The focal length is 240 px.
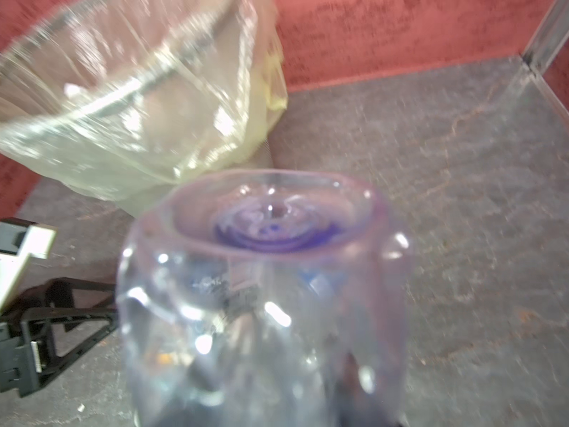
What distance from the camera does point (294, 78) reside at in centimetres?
56.4

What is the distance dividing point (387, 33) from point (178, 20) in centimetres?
39.6

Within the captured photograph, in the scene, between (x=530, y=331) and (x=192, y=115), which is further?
(x=530, y=331)

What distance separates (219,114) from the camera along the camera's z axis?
176 millimetres

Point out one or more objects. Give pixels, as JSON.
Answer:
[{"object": "dented clear bottle", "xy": [266, 295]}]

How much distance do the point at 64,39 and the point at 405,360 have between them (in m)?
0.533

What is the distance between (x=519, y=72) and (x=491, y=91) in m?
0.065

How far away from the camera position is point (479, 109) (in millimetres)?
435

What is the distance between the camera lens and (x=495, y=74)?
466 millimetres

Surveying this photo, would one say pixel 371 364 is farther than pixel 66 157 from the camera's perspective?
Yes

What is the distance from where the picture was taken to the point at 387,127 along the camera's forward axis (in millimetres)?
455

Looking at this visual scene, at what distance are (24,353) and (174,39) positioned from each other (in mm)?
279

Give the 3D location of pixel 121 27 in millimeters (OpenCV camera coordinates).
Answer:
(-213, -227, 294)

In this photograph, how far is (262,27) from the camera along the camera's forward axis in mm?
163

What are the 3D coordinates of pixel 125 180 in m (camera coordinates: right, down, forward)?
(-0.130, -0.025, 0.188)

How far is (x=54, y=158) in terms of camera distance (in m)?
0.161

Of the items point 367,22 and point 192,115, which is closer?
point 192,115

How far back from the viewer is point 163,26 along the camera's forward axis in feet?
1.017
